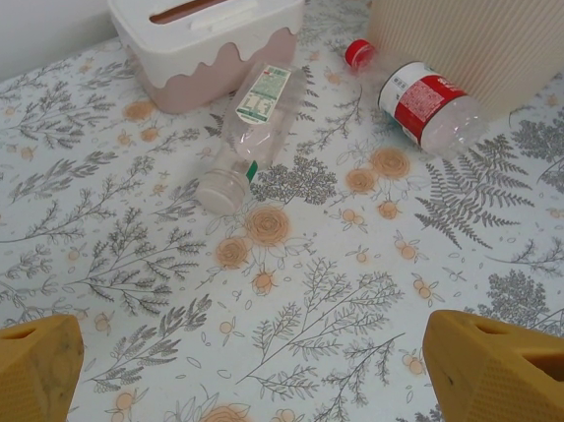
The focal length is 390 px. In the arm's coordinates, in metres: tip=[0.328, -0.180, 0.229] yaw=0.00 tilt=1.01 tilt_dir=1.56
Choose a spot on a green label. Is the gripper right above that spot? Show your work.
Green label: pixel (256, 106)
Going straight down, the gripper lands at: (250, 401)
Offset right in the picture: about 0.008 m
Offset up in the picture: about 0.235 m
Picture right, in the arm's axes = (cos(yaw), sin(yaw)) = (cos(0.00), sin(0.00)) = (1.000, 0.000)
Picture up, in the arm's axes = (-sin(yaw), cos(yaw)) = (0.000, 1.000)
Move = offset right * picture right + offset up * picture up = 0.008 * (1.000, 0.000) + 0.235 * (0.000, 1.000) = (0.008, 0.235) m
Target = tip + move = (0.328, -0.180) + (0.008, 0.235) = (0.336, 0.055) m
Distance to move = sqrt(0.008^2 + 0.235^2) = 0.235 m
Lined up (within 0.02 m)? 0.235 >= 0.02, so no
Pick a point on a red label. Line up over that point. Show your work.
Red label: pixel (431, 91)
Going straight down, the gripper lands at: (250, 401)
Offset right in the picture: about 0.170 m
Offset up in the picture: about 0.245 m
Picture right, in the arm's axes = (cos(yaw), sin(yaw)) = (cos(0.00), sin(0.00)) = (1.000, 0.000)
Picture up, in the arm's axes = (-sin(yaw), cos(yaw)) = (0.000, 1.000)
Move = offset right * picture right + offset up * picture up = 0.170 * (1.000, 0.000) + 0.245 * (0.000, 1.000) = (0.170, 0.245) m
Target = tip + move = (0.328, -0.180) + (0.170, 0.245) = (0.498, 0.065) m
Distance to move = sqrt(0.170^2 + 0.245^2) = 0.298 m
Lined up to begin with (within 0.02 m)? 0.298 >= 0.02, so no
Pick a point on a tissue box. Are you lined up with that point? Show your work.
Tissue box: pixel (195, 23)
Going straight down, the gripper lands at: (250, 401)
Offset right in the picture: about -0.050 m
Offset up in the picture: about 0.319 m
Picture right, in the arm's axes = (cos(yaw), sin(yaw)) = (cos(0.00), sin(0.00)) = (1.000, 0.000)
Picture up, in the arm's axes = (-sin(yaw), cos(yaw)) = (0.000, 1.000)
Move = offset right * picture right + offset up * picture up = -0.050 * (1.000, 0.000) + 0.319 * (0.000, 1.000) = (-0.050, 0.319) m
Target = tip + move = (0.328, -0.180) + (-0.050, 0.319) = (0.278, 0.139) m
Distance to move = sqrt((-0.050)^2 + 0.319^2) = 0.323 m
Lined up (within 0.02 m)? 0.323 >= 0.02, so no
